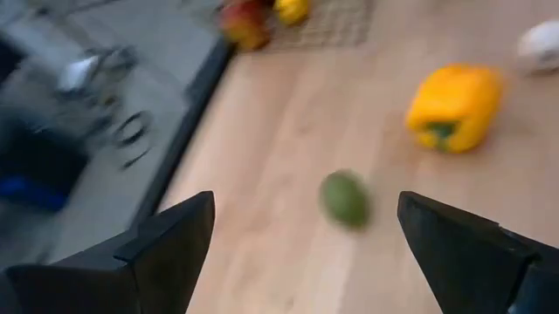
Operator: Could a small leftward step, from the camera's view, help line the gripper up with the yellow pepper located at (x=455, y=105)? Return JSON.
Robot: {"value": "no"}
Operator: From the wrist camera's view, which side of the yellow pepper located at (x=455, y=105) faces toward the gripper: left or right? Return JSON.
Robot: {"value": "left"}
Operator: Trimming the image from the top edge downward, which of the smooth green oval fruit located at (x=344, y=199) or the yellow pepper located at (x=455, y=105) stays visible longer? Return JSON.
Robot: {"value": "the smooth green oval fruit"}
Operator: Suppose the smooth green oval fruit located at (x=344, y=199) were carried across to the other side of the gripper. Would the gripper then be to the right of it, as the camera sees it? Return JSON.
Robot: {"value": "yes"}
